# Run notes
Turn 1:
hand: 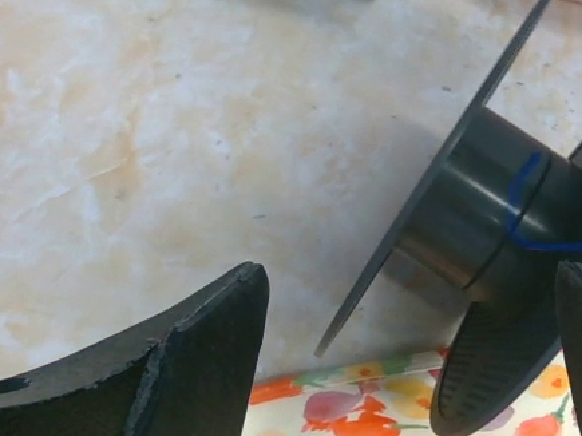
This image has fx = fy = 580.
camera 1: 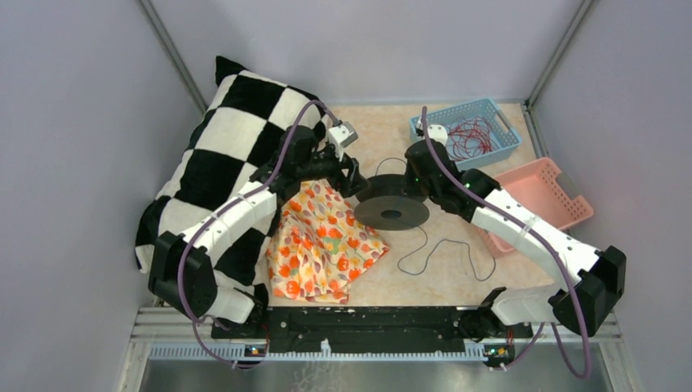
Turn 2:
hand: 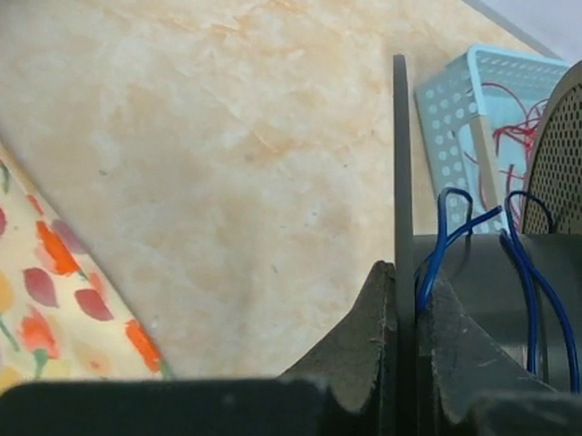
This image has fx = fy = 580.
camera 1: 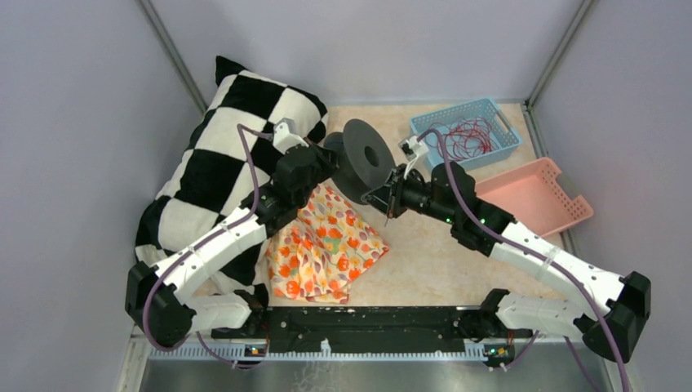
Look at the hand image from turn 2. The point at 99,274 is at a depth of 36.0 cm.
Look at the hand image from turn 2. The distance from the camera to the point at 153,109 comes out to 40.7 cm.
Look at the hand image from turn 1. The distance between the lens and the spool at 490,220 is 22.3 cm.
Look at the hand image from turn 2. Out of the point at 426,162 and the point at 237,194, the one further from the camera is the point at 426,162.
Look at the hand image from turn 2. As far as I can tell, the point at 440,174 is 51.7 cm from the camera.
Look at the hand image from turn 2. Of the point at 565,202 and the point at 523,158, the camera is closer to the point at 565,202.
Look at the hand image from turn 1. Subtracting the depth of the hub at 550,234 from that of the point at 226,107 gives 17.5 cm.
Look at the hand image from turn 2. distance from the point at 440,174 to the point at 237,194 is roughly 19.7 cm
